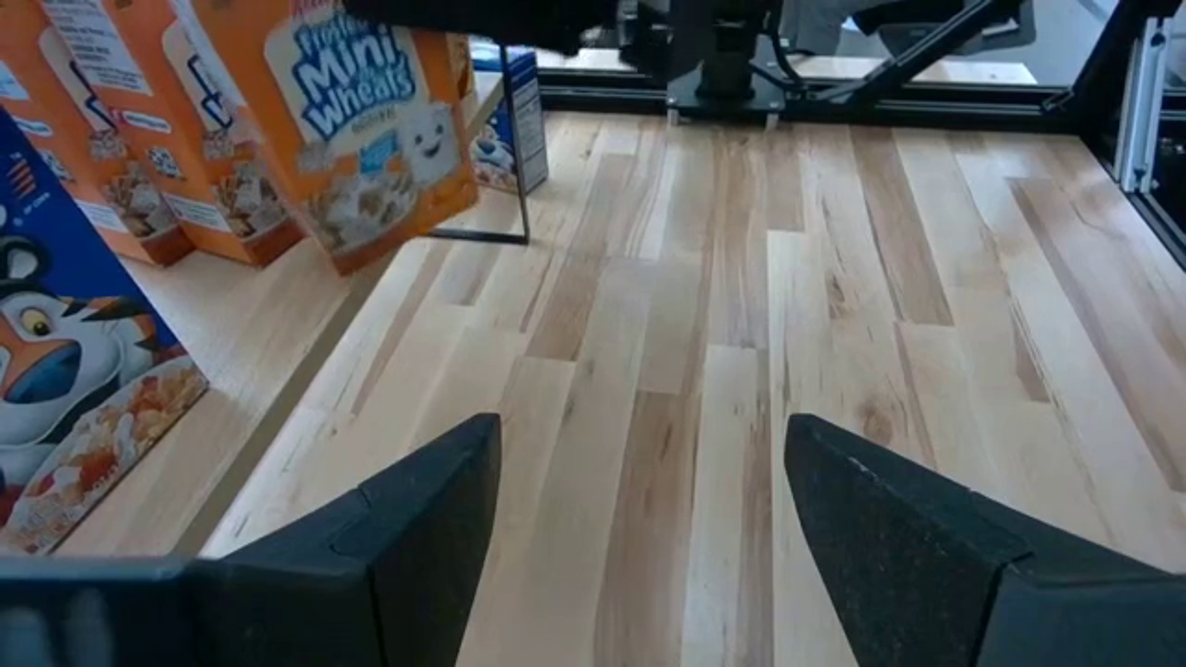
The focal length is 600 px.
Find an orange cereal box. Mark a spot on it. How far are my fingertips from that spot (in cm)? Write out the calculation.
Where the fingertips would meet: at (652, 444), depth: about 11.0 cm
Orange cereal box: at (347, 82), depth: about 20.8 cm
Ahead = object depth - fingertip depth = 20.8 - 11.0 = 9.8 cm
Right of the fingertips: about -9.7 cm
Down from the fingertips: about -10.9 cm
Distance = sqrt(ahead^2 + right^2 + down^2) = sqrt(9.8^2 + (-9.7)^2 + (-10.9)^2) = 17.6 cm
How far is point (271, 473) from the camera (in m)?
0.37
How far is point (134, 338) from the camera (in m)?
0.19
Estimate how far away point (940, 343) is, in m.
0.42
